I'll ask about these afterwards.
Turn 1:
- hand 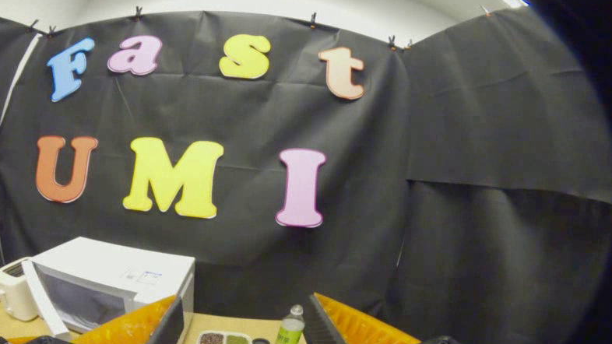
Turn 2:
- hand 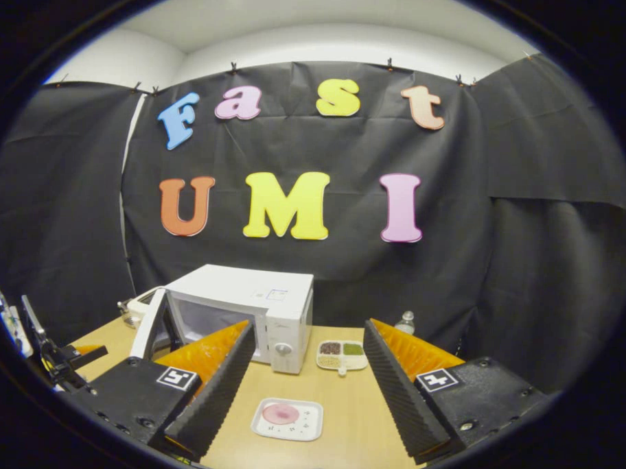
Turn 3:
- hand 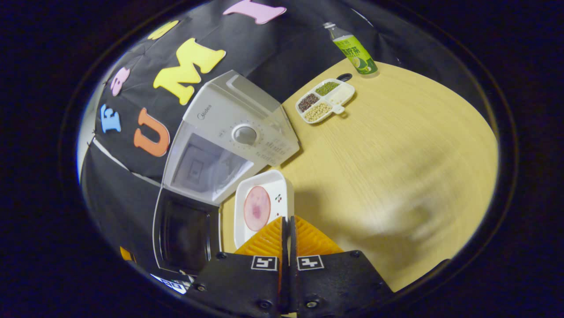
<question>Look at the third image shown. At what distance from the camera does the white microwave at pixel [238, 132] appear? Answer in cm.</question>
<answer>23.5 centimeters</answer>
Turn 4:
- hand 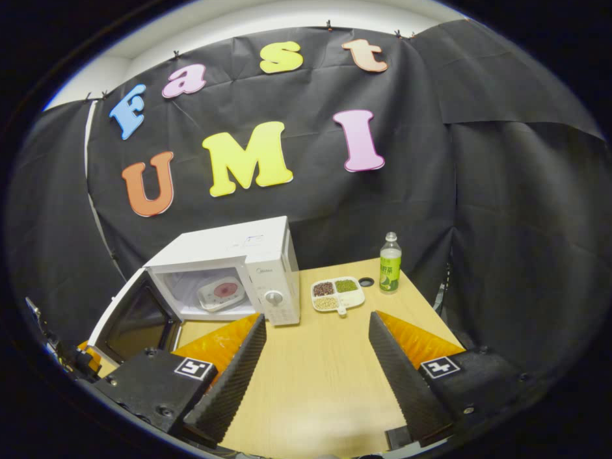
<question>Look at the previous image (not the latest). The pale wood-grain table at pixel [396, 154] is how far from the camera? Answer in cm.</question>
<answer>16.2 centimeters</answer>
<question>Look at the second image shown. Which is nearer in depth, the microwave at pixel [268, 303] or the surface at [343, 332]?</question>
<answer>The microwave at pixel [268, 303]</answer>
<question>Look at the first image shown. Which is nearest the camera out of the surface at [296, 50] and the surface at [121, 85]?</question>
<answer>The surface at [121, 85]</answer>
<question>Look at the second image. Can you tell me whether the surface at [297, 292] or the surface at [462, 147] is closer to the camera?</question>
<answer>The surface at [297, 292]</answer>
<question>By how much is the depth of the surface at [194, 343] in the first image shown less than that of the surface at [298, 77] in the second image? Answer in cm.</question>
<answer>30.5 centimeters</answer>
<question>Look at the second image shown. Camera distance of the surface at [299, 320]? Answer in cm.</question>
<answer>46.3 centimeters</answer>
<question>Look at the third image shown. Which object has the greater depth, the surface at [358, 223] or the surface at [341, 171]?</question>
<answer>The surface at [341, 171]</answer>
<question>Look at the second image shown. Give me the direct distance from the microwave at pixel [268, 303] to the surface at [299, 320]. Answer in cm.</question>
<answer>9.9 centimeters</answer>
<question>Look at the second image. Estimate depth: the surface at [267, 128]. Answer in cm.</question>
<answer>81.2 centimeters</answer>
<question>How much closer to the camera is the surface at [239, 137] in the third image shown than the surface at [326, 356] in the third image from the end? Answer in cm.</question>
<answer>34.1 centimeters</answer>
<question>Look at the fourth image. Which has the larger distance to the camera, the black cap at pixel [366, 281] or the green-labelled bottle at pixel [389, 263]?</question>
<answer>The black cap</answer>
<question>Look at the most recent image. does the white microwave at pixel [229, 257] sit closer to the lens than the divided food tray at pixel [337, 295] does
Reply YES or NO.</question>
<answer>YES</answer>
